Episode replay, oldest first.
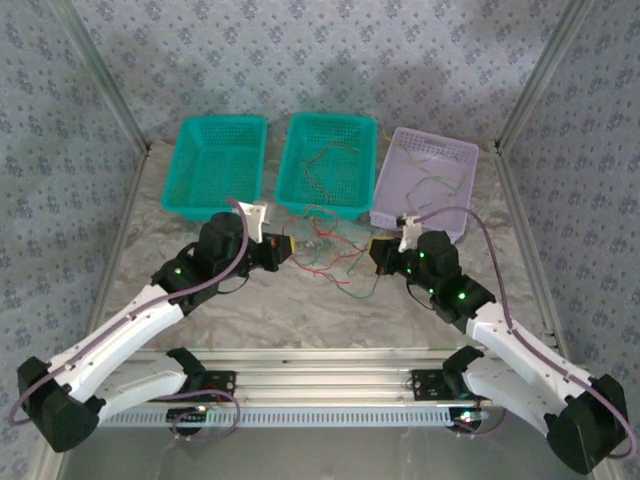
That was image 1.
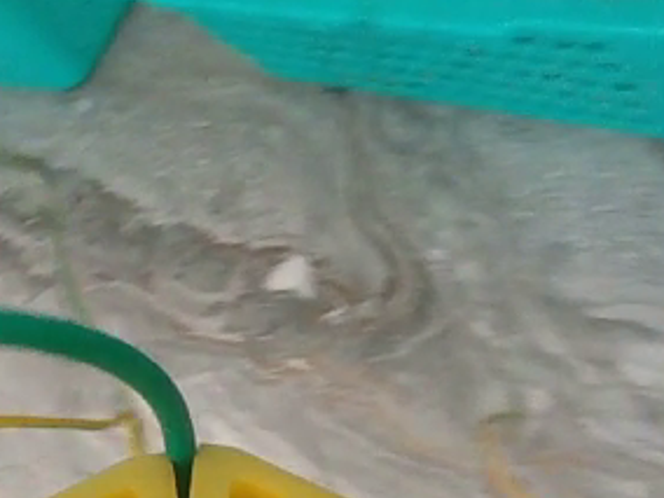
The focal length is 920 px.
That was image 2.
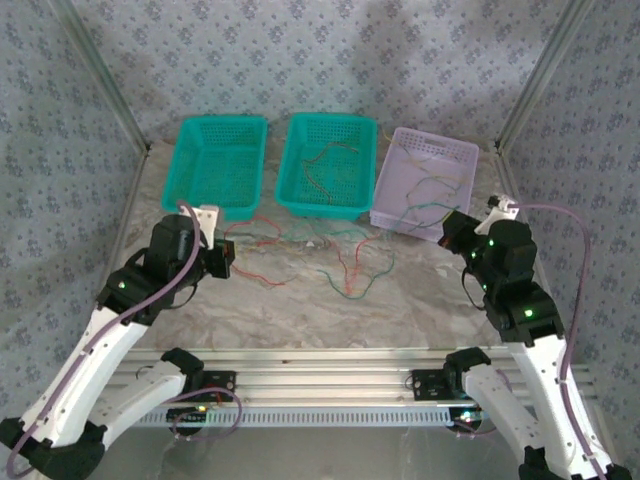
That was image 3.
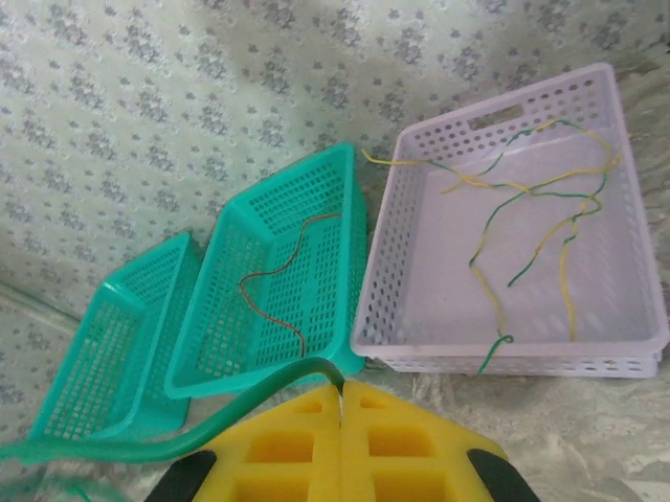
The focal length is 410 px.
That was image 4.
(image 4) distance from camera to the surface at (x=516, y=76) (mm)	572
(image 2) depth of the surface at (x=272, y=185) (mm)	390
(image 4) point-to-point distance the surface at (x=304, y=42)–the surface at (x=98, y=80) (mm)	286
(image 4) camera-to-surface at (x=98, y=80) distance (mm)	553
